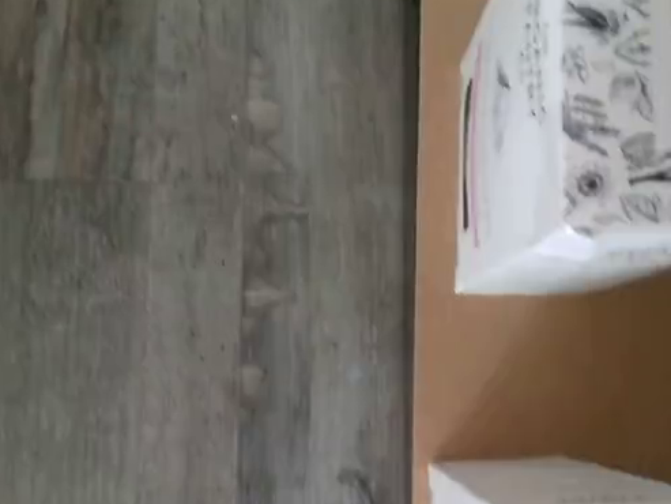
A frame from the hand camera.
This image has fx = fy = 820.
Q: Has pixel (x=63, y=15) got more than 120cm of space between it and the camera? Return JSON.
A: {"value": false}
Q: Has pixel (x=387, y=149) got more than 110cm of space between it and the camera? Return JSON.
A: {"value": false}
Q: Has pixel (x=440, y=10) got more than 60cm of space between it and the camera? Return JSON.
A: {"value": false}
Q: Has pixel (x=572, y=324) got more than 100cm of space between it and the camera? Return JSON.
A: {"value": false}
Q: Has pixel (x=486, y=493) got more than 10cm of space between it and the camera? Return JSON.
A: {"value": true}
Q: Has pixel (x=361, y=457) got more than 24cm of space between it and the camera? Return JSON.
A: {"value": true}
